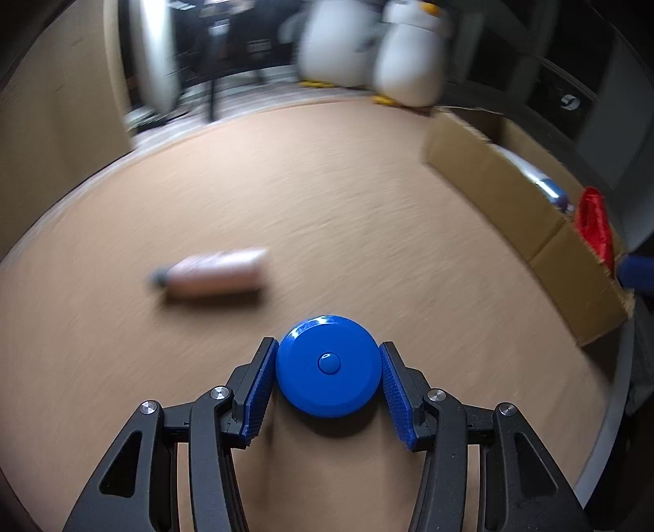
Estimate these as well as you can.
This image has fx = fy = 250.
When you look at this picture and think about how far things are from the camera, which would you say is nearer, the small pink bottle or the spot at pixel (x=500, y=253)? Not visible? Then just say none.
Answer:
The small pink bottle.
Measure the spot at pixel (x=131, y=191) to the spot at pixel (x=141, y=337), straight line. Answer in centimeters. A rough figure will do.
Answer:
16 centimetres.
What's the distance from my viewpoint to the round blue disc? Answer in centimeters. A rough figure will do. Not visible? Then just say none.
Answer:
10 centimetres.
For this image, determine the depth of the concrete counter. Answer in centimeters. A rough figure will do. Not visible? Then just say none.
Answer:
none
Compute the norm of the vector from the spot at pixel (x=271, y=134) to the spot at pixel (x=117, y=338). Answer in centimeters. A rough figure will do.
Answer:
23 centimetres.
